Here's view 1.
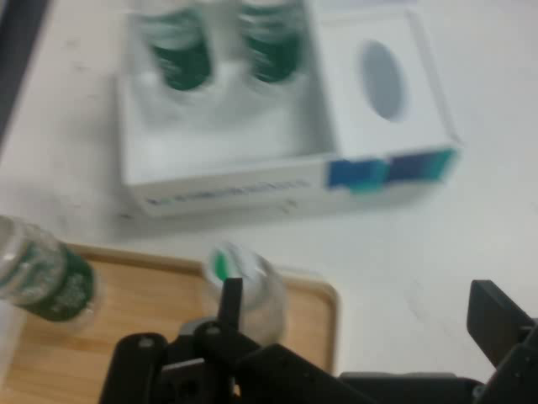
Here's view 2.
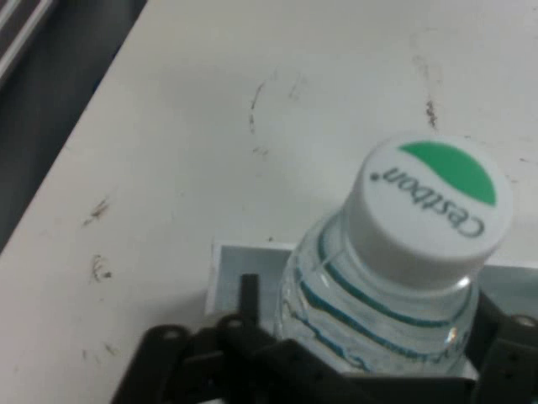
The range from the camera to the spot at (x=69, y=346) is 0.280 metres.
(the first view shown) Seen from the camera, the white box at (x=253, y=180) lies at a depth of 0.454 metres.
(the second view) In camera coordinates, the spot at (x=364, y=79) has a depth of 0.360 metres.
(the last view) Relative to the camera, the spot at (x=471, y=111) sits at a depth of 0.350 metres.
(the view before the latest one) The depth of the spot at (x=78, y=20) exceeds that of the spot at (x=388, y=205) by 0.115 metres.
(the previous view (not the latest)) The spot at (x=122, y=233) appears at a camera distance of 0.503 metres.
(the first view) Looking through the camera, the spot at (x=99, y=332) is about 0.466 metres away.
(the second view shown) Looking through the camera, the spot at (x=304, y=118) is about 0.346 metres away.
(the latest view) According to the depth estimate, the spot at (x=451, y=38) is 0.377 metres from the camera.
